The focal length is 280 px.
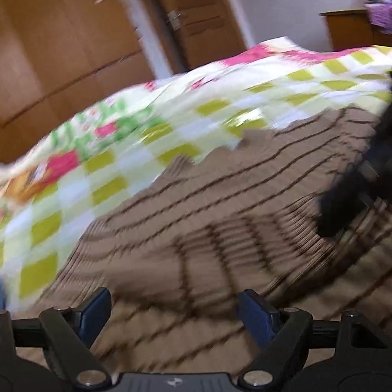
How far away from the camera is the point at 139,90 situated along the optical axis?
998 mm

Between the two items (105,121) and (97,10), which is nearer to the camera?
(105,121)

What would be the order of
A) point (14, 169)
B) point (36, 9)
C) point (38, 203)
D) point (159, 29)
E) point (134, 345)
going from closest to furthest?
1. point (134, 345)
2. point (38, 203)
3. point (14, 169)
4. point (36, 9)
5. point (159, 29)

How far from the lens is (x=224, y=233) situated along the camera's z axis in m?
0.209

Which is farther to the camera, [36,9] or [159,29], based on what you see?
[159,29]

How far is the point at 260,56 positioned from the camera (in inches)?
38.24

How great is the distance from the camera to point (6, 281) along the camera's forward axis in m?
0.279

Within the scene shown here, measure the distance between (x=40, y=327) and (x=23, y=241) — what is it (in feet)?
1.133

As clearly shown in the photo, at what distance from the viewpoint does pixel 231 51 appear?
2.598 meters

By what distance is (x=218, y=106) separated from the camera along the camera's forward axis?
1.640 ft

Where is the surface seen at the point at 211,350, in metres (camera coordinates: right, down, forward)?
(0.010, 0.087, 0.144)

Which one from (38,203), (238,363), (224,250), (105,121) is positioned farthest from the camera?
(105,121)

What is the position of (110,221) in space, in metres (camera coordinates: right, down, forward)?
(-0.092, 0.027, 0.296)

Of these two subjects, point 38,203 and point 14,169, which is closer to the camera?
point 38,203

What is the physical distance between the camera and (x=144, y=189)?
32.2 centimetres

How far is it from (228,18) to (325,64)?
8.018 ft

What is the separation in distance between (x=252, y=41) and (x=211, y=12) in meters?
0.555

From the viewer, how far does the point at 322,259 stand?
0.178 metres

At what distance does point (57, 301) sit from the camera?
0.693 feet

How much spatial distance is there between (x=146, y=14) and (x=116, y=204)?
2.597m

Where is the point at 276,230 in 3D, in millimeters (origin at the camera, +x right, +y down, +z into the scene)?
(63, 26, 214)

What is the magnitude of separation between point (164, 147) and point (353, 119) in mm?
280

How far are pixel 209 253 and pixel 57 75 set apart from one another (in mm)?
2094
